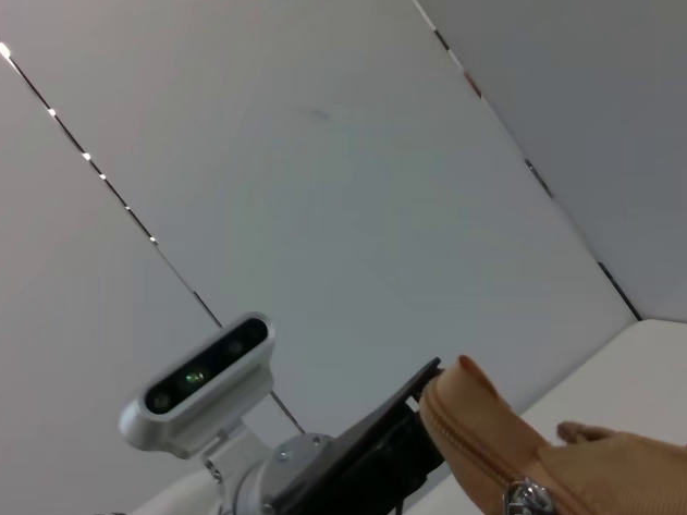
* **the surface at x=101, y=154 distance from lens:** 74.9 centimeters.
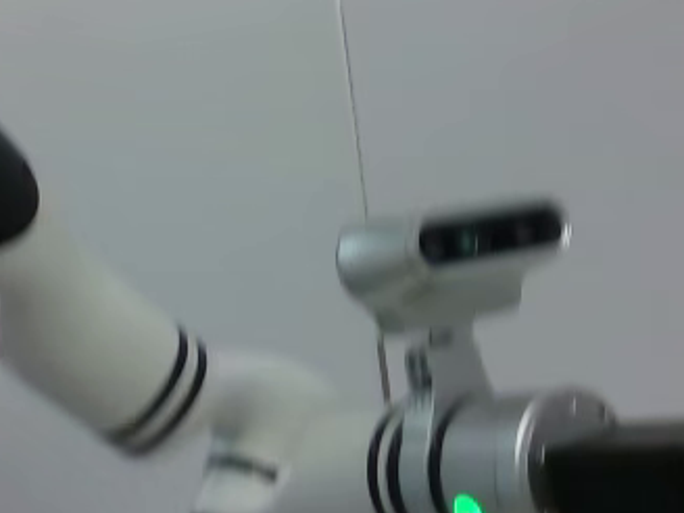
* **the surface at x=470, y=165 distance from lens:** 88.4 centimeters.
